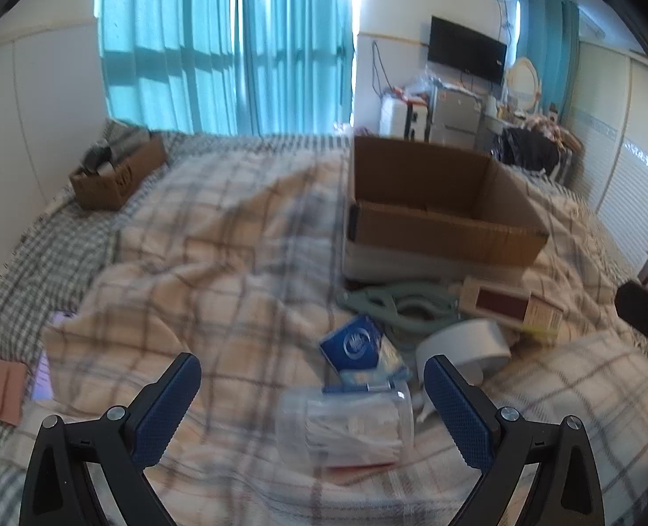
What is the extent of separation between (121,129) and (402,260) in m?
0.604

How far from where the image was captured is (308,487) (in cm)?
12.1

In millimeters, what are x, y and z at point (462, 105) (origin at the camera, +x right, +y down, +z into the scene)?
(1025, -1164, 1558)

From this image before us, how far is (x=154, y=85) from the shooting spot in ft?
2.543

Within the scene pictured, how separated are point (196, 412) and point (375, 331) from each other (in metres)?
0.173

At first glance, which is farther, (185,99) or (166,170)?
(185,99)

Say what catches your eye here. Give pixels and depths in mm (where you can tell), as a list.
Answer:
- blue packet (357, 343): 221 mm
- grey-green plastic clip (403, 305): 254 mm
- clear plastic container (346, 422)
- white roll (462, 345): 173 mm

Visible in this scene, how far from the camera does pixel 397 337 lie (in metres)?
0.243

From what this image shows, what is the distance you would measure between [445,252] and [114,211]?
578mm

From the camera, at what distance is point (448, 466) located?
0.123 meters

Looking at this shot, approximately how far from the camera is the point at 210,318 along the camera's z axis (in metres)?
0.249

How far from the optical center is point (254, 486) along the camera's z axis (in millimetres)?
120

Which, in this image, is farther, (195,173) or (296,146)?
(296,146)

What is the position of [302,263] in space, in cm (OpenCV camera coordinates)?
(-2.3, 0.0, 29.5)

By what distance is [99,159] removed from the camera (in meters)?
0.377

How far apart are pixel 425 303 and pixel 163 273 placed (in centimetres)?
28.8

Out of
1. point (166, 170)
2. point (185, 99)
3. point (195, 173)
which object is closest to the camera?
point (195, 173)

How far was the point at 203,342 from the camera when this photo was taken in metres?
0.237
